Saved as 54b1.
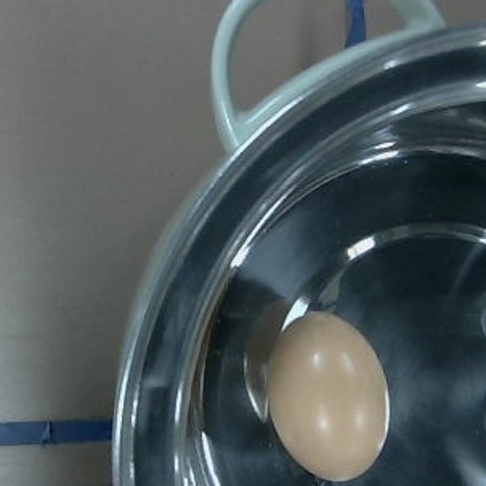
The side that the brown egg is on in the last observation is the right.
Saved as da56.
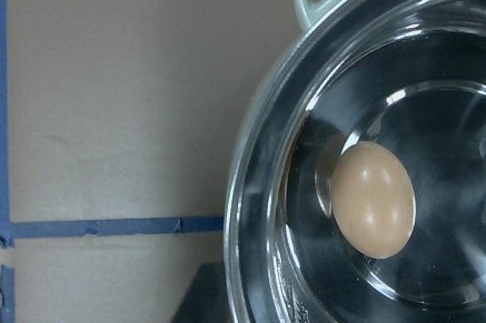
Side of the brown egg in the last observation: right.
